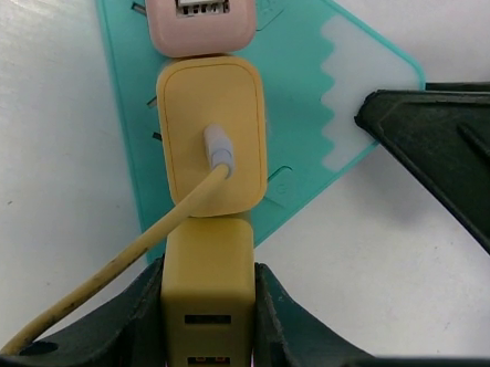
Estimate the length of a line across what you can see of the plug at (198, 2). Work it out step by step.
Real size ~ 2.6 cm
Edges: (146, 5), (255, 0)
Size in the image = sqrt((255 - 146)**2 + (5 - 0)**2) = 109 px
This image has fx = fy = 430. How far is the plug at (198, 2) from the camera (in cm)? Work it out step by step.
Distance from the camera = focal length * real size / size in the image = 430 * 2.6 / 109 = 10.3 cm
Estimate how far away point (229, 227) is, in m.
0.132
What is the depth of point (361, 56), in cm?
15.6
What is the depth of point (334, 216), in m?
0.238
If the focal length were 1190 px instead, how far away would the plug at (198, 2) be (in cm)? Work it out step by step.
Distance from the camera = focal length * real size / size in the image = 1190 * 2.6 / 109 = 28.4 cm
